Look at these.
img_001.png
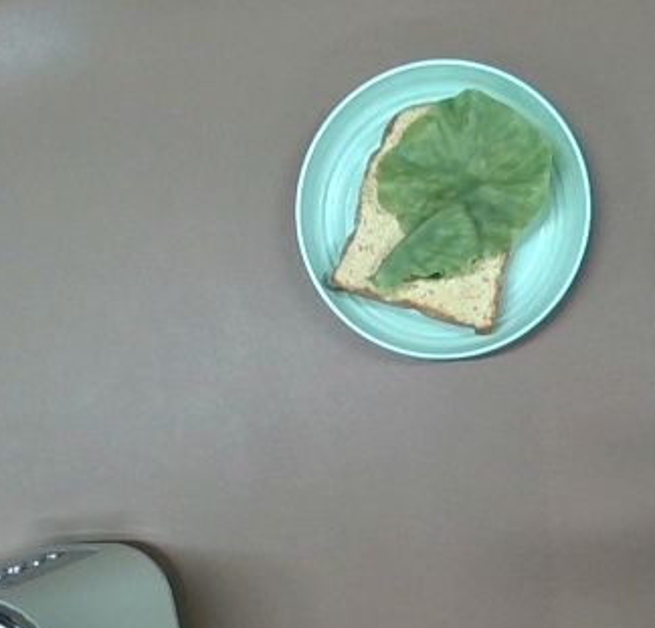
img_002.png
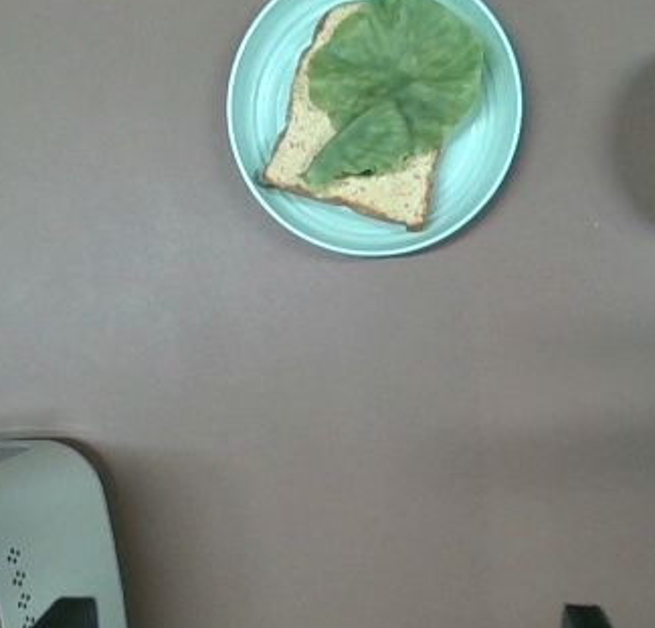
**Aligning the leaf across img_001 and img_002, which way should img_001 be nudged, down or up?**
Up

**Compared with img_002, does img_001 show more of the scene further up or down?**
Up

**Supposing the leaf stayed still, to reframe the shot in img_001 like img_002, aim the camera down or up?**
Down

